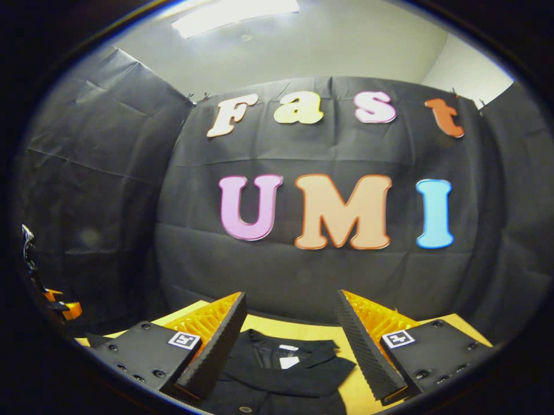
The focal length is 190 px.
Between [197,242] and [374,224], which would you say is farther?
[197,242]

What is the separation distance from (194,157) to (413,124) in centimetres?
104.6

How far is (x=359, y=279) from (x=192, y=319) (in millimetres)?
620

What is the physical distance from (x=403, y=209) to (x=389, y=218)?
6.8cm

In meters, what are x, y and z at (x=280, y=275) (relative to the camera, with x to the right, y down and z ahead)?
(0.010, 0.282, 0.657)

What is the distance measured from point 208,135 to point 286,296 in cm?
93.0

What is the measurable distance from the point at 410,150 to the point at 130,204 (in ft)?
4.35

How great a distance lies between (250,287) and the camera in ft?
2.24

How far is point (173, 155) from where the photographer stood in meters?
0.94

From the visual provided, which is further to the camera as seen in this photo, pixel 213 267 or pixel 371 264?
pixel 213 267

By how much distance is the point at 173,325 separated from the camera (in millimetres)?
73

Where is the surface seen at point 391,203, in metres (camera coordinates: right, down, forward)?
(0.398, -0.027, 0.581)

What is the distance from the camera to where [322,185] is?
2.197 feet

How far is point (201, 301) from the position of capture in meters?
0.74

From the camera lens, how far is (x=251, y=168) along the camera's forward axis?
30.23 inches

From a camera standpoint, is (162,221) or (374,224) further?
(162,221)

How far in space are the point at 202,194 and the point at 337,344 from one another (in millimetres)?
856

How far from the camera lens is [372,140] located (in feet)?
2.11

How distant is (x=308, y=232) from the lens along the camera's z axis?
0.66 metres

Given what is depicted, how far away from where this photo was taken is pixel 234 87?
94.4 centimetres

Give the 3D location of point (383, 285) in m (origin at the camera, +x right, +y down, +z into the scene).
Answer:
(0.369, 0.298, 0.533)

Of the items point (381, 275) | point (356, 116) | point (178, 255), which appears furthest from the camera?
point (178, 255)

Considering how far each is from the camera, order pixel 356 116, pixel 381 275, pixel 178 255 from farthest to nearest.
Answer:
1. pixel 178 255
2. pixel 356 116
3. pixel 381 275
